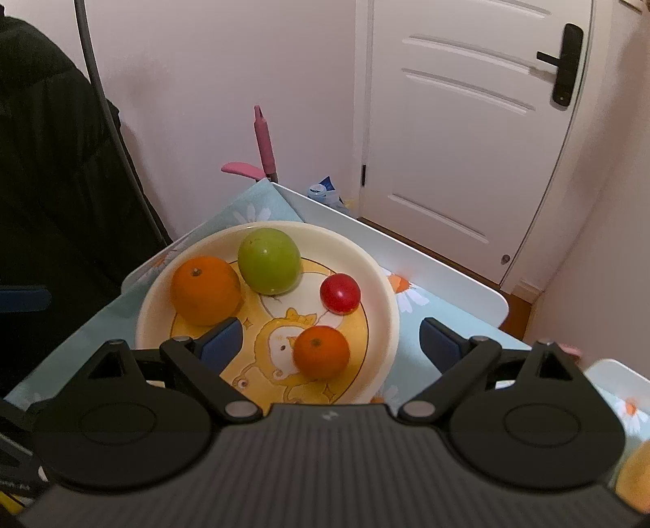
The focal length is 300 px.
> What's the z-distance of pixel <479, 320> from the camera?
9.2 in, roughly.
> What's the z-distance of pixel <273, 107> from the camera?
33.3 in, roughly.
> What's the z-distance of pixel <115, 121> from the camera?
16.9 in, roughly.
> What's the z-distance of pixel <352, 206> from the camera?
58.0 in, roughly.
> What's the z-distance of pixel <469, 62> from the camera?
30.5 in, roughly.
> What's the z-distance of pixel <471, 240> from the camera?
46.5 in, roughly.
